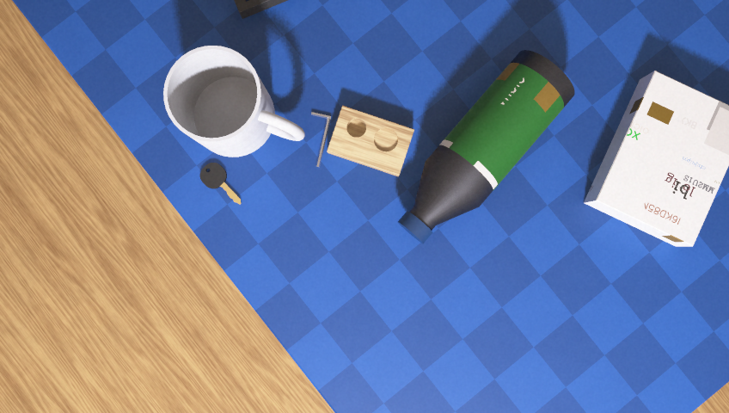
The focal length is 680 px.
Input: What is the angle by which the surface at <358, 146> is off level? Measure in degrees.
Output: 0
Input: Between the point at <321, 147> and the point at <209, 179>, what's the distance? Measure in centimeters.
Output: 11
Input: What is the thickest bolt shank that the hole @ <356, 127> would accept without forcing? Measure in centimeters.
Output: 2
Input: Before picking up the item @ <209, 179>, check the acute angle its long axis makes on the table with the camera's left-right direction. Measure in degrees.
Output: 46
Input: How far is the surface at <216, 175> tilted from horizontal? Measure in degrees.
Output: 0
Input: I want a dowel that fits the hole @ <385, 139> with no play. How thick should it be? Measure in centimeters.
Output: 2
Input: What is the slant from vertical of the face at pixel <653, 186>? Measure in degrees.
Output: 90
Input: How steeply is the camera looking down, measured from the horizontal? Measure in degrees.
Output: 87
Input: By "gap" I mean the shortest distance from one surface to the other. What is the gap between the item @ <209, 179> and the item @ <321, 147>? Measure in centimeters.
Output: 8
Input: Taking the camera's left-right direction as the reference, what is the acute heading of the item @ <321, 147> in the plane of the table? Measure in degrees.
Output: 77
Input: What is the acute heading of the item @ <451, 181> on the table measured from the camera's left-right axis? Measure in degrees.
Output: 49
